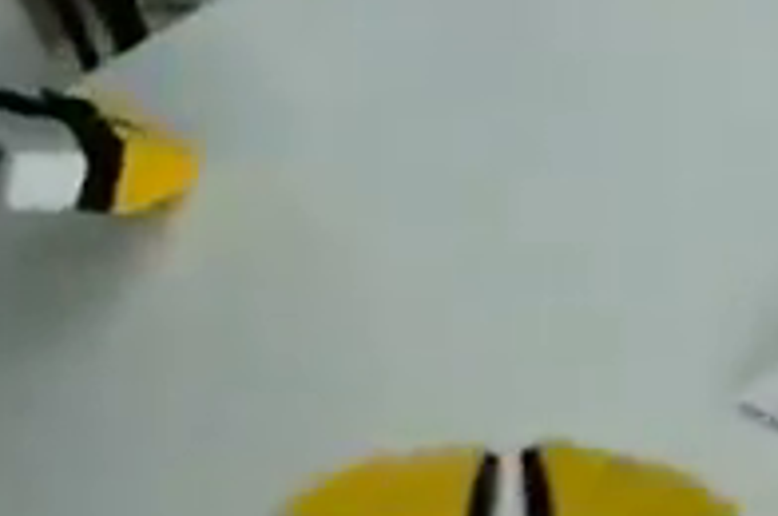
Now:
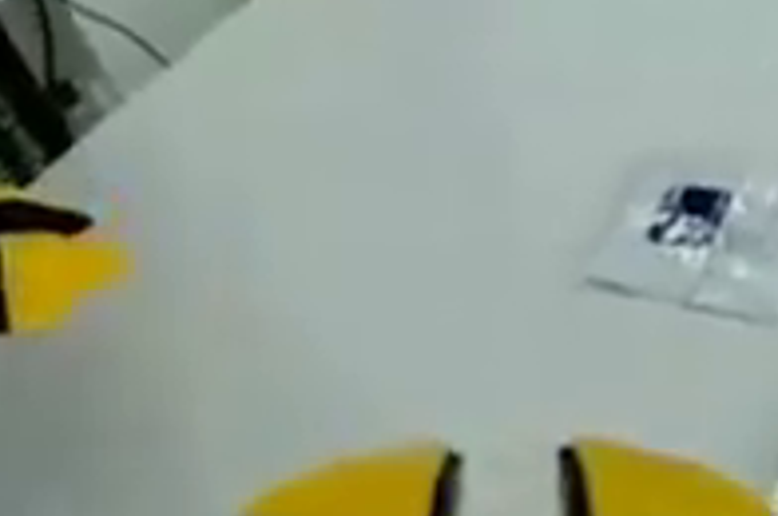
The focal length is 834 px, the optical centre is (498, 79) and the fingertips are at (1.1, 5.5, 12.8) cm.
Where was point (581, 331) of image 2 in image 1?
[727, 452]
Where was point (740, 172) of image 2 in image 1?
out of view
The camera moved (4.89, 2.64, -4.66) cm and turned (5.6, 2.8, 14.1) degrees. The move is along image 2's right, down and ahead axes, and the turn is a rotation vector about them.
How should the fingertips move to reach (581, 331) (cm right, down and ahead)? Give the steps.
Same point in image 1: (727, 452)
Lens distortion: too large to triangulate
Depth by eye ≈ 22.1 cm
Right of the camera ≈ 2.3 cm
Down from the camera ≈ 6.9 cm
Offset = (right, down, depth) - fingertips = (2.3, 6.9, 22.1) - (1.1, 5.5, 12.8) = (1.2, 1.4, 9.3) cm
Between the fingers? no
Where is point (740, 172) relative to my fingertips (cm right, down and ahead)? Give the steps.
Same point in image 1: out of view, so can't triangulate
Depth by eye ≈ 25.1 cm
Right of the camera ≈ 7.5 cm
Down from the camera ≈ 2.9 cm
Offset = (right, down, depth) - fingertips = (7.5, 2.9, 25.1) - (1.1, 5.5, 12.8) = (6.4, -2.6, 12.3) cm
Between the fingers? no
